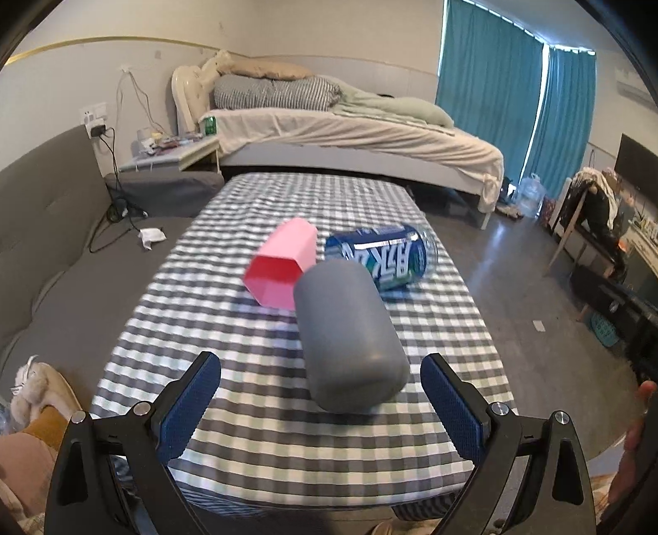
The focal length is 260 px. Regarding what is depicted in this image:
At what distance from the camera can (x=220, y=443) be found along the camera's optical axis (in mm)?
138

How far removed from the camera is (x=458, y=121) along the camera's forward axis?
7.981 feet

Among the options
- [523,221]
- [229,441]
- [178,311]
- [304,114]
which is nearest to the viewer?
[229,441]

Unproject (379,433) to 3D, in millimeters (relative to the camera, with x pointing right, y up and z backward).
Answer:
(39, -121, -158)

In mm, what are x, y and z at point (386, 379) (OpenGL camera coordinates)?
(36, -68, -143)

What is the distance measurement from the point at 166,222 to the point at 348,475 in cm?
89.4

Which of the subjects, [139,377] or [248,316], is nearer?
[139,377]

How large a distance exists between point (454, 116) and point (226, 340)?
329.5 centimetres

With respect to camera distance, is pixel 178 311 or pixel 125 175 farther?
pixel 125 175

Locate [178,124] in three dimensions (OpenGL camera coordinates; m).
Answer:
(-0.925, 0.922, -1.228)

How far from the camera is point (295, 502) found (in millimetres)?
113

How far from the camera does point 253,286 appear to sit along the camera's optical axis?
23.5 cm

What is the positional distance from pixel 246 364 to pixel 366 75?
2973 mm

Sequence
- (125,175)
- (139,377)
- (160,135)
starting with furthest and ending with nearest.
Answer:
1. (160,135)
2. (125,175)
3. (139,377)

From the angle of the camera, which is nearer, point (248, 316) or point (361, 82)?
point (248, 316)

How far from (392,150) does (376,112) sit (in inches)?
19.49

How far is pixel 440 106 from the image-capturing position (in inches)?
92.81

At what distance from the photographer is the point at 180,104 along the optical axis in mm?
1115

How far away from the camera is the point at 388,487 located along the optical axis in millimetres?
124

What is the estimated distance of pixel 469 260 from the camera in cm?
128.9

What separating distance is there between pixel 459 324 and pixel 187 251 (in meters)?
0.346

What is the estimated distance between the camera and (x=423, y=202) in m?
1.789

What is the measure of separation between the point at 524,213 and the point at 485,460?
2.961m
